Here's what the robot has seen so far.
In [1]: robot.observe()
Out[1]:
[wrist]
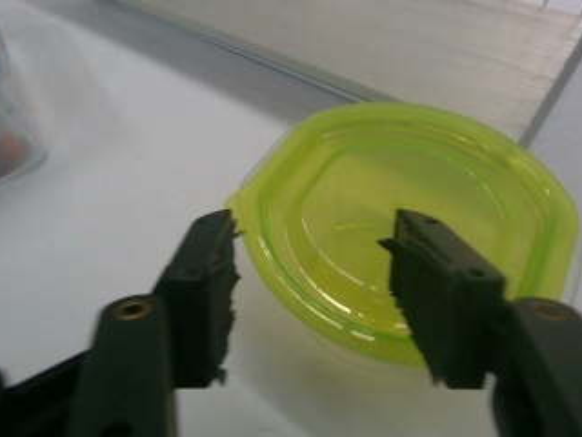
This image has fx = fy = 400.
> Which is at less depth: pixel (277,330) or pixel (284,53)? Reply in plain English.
Pixel (277,330) is closest.
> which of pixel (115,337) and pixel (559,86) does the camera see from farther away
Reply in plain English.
The more distant is pixel (559,86).
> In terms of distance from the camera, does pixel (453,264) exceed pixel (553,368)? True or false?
True.
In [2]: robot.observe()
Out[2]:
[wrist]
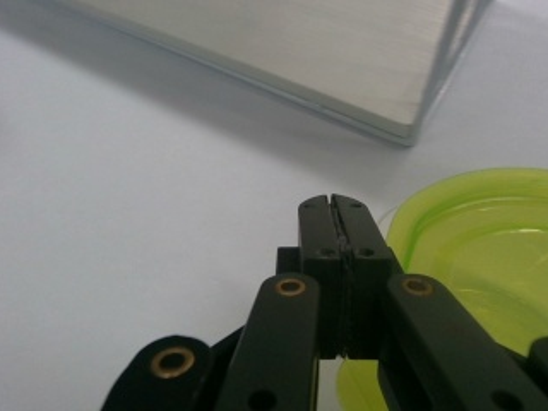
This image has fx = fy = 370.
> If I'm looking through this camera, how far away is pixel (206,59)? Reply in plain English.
It's about 239 millimetres away.
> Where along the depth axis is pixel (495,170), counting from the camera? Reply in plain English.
Estimated at 178 millimetres.
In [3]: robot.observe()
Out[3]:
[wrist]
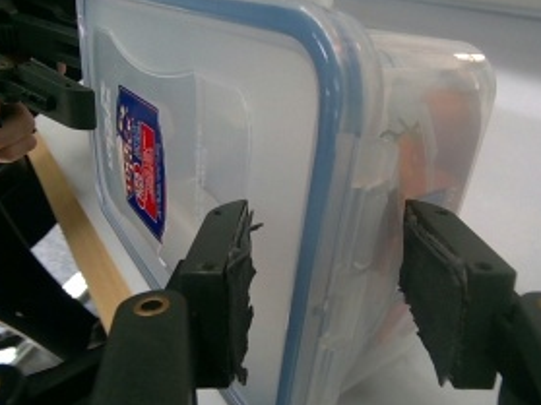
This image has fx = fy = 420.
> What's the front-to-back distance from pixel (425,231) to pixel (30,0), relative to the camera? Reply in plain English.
Approximately 181 millimetres.
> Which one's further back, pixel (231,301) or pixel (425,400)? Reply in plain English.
Pixel (425,400) lies farther out.
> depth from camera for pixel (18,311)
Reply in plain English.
That's 475 millimetres.
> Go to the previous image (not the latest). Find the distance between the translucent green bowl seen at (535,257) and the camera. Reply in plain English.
Maybe 157 millimetres.
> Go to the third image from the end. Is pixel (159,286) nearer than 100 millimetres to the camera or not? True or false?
True.
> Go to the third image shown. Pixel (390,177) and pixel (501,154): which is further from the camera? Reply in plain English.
I'd go with pixel (501,154).
